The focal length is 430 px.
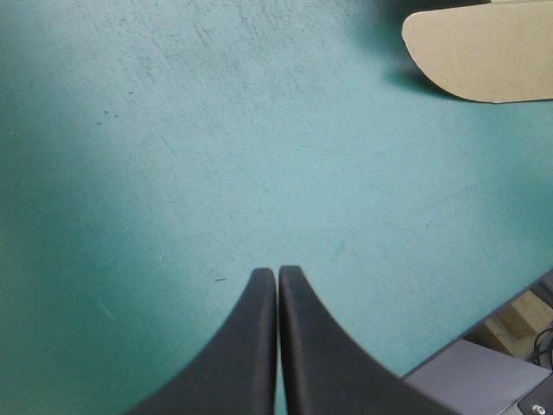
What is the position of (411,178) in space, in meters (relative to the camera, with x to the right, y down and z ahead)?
(0.125, -0.007, 0.388)

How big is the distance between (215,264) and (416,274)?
163 millimetres

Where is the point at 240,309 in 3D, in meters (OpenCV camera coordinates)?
(-0.007, 0.027, 0.092)

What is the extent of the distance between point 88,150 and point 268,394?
1.180 feet

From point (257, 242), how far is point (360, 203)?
0.320ft

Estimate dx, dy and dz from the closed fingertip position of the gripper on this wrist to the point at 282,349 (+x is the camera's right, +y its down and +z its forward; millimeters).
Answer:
(1, 8, -16)

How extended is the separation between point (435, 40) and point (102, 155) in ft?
1.115

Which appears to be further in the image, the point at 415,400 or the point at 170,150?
the point at 170,150

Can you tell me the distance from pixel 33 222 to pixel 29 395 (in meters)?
0.128

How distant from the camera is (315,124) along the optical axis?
0.407m

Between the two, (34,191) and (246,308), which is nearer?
(246,308)

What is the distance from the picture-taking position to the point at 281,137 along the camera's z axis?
398mm

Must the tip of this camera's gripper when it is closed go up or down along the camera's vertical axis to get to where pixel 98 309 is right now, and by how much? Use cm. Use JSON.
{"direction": "down", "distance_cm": 6.1}

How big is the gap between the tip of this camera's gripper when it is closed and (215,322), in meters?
0.221

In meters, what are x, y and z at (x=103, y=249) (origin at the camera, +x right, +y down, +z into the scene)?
(-0.135, 0.050, 0.342)

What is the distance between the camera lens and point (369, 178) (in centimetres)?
38.5

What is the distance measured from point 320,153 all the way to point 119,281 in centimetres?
20.2

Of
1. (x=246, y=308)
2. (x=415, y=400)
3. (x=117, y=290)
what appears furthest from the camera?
(x=117, y=290)

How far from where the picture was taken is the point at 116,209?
1.171 feet

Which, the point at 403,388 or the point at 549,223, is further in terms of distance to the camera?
the point at 549,223

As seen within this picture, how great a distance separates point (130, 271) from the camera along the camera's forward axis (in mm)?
336

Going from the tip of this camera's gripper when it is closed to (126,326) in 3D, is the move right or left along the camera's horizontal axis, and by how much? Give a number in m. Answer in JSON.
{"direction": "left", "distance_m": 0.110}

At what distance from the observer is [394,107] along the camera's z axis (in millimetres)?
421

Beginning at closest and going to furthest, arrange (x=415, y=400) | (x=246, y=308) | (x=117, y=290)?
(x=415, y=400), (x=246, y=308), (x=117, y=290)

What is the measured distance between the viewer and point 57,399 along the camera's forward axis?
0.970ft

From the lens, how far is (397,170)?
0.390 m

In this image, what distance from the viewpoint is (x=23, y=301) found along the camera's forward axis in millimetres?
321
